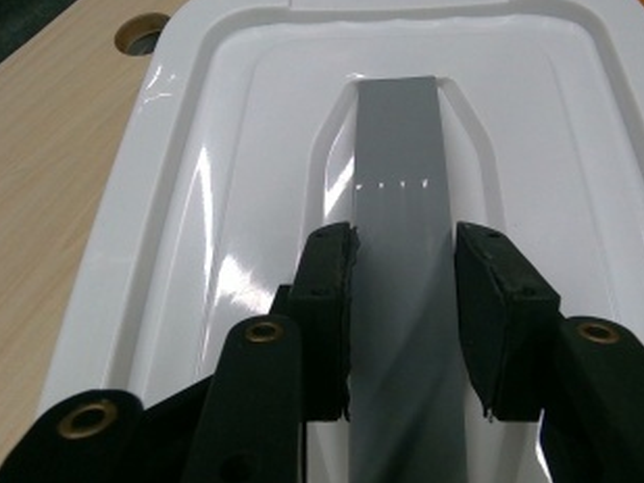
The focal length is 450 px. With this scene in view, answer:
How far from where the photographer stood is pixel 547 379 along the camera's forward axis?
7.3 centimetres

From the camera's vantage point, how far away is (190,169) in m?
0.18

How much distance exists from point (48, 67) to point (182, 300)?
315mm

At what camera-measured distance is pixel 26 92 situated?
1.186 ft

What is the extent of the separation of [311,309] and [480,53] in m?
0.16

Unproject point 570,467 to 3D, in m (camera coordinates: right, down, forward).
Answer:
(0.037, 0.034, 0.064)

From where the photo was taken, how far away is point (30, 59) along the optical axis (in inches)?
14.91

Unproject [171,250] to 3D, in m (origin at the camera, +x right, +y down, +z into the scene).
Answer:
(-0.053, 0.003, 0.167)

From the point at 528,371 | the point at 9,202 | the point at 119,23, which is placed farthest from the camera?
the point at 119,23

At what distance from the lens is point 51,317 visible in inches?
10.77

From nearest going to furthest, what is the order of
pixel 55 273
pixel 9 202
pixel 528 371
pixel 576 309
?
pixel 528 371 → pixel 576 309 → pixel 55 273 → pixel 9 202

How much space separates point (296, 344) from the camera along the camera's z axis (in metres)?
0.07

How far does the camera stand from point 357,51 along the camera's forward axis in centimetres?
19.8

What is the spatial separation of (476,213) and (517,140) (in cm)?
3.7

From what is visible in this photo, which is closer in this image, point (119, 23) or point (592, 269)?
point (592, 269)

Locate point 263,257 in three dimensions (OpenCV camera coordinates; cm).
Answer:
(-2.0, 0.5, 16.1)

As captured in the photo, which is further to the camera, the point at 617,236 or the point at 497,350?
the point at 617,236

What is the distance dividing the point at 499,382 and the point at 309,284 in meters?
0.04

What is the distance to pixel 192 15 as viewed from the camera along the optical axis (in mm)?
211

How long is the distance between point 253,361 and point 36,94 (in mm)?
380

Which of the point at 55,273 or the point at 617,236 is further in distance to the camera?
the point at 55,273

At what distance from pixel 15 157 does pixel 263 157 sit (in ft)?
0.80

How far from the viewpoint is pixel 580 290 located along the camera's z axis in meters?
0.13
